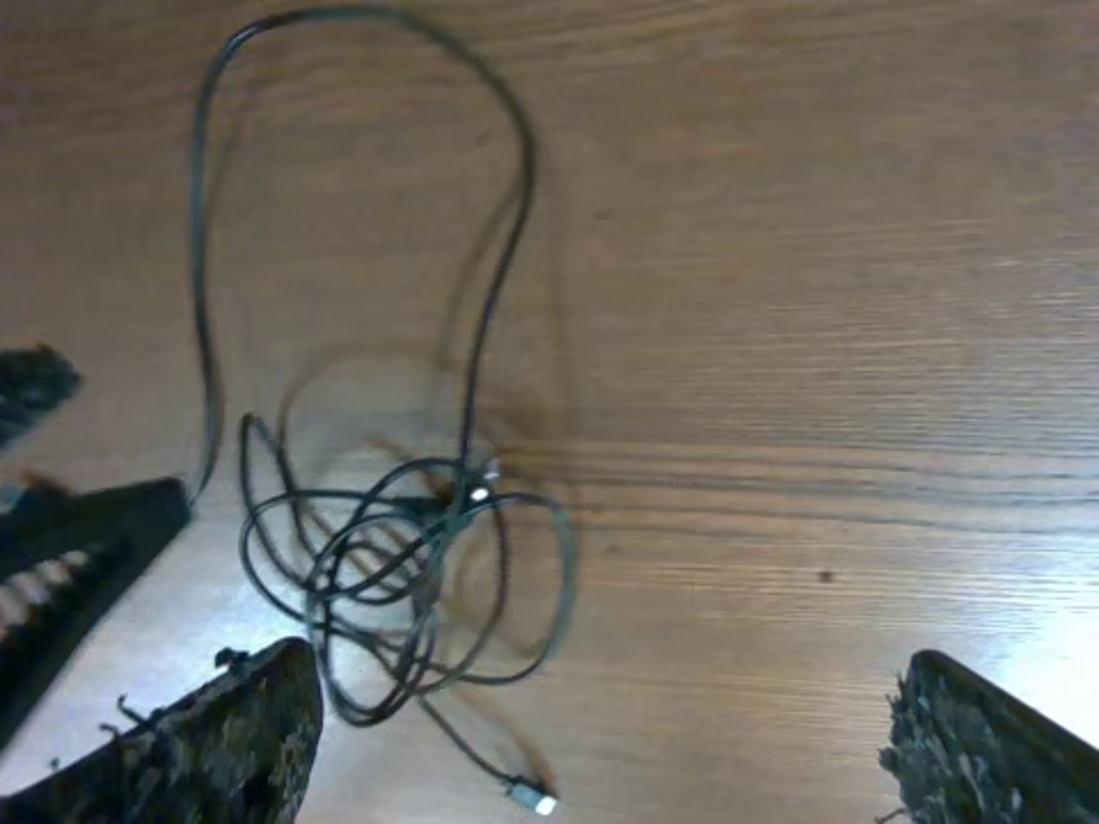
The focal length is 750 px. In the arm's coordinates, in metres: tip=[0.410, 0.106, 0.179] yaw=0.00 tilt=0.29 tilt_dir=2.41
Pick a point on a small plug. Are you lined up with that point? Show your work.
Small plug: at (523, 793)
Where the gripper would land: (730, 391)
Offset right in the picture ≈ -0.085 m
Offset up in the picture ≈ -0.192 m
Picture right, in the arm's axes = (cos(yaw), sin(yaw)) = (cos(0.00), sin(0.00)) = (1.000, 0.000)
Picture up, in the arm's axes = (-sin(yaw), cos(yaw)) = (0.000, 1.000)
Move = offset right · picture right + offset up · picture up = -0.085 · (1.000, 0.000) + (-0.192) · (0.000, 1.000) = (-0.085, -0.192) m
Target = tip + move = (0.410, 0.106) + (-0.085, -0.192) = (0.325, -0.086) m
Length of the move = √((-0.085)² + (-0.192)²) = 0.210 m
Lined up (within 0.02 m)? 0.210 ≥ 0.02, so no
